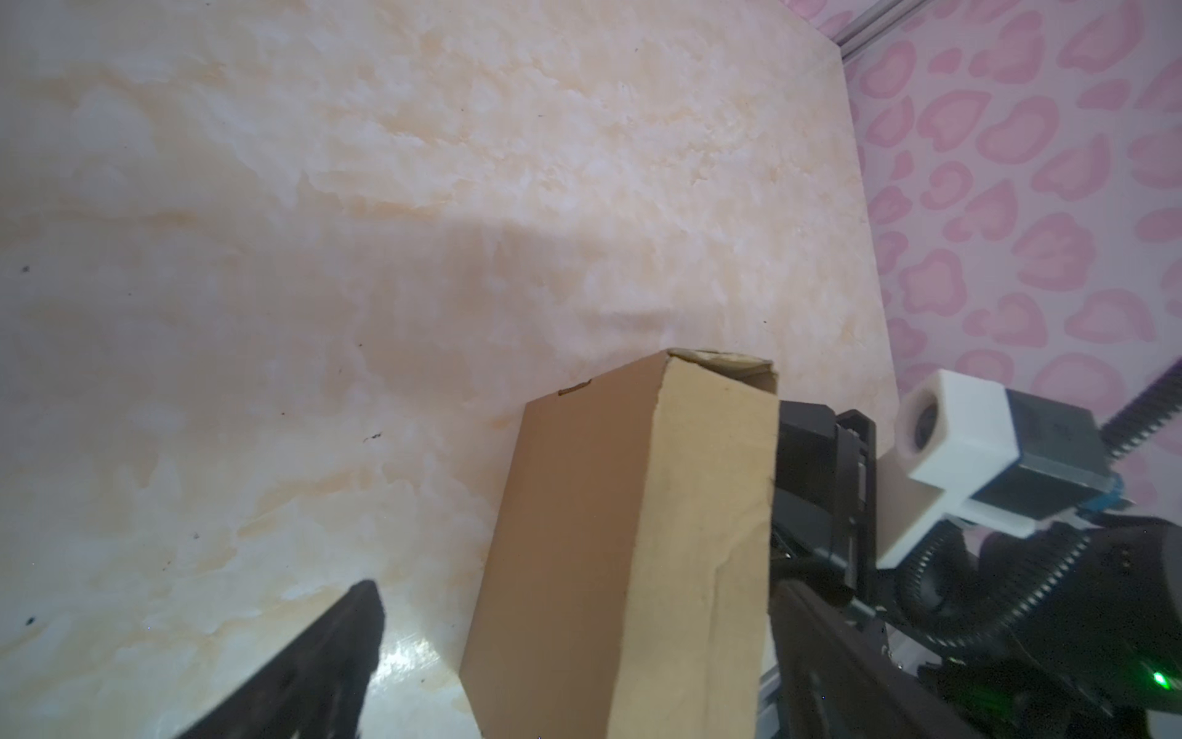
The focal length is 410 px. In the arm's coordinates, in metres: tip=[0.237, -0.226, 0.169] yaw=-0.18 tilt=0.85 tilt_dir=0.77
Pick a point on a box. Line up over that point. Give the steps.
Box: pixel (617, 632)
Going straight down, the gripper lands at: (413, 516)
Offset right in the picture ≈ 0.025 m
Offset up in the picture ≈ -0.016 m
Picture right, in the arm's axes = (cos(yaw), sin(yaw)) = (cos(-0.18), sin(-0.18)) = (0.984, -0.179)
Picture up, in the arm's axes = (-sin(yaw), cos(yaw)) = (0.179, 0.984)
Move = offset right × picture right + offset up × picture up = 0.025 × (0.984, -0.179) + (-0.016) × (0.179, 0.984) = (0.022, -0.020) m
Target = tip + move = (0.237, -0.226) + (0.022, -0.020) = (0.259, -0.246) m
Length of the move = √(0.022² + (-0.020)²) = 0.030 m
Lined up already (within 0.02 m)? 0.030 ≥ 0.02, so no
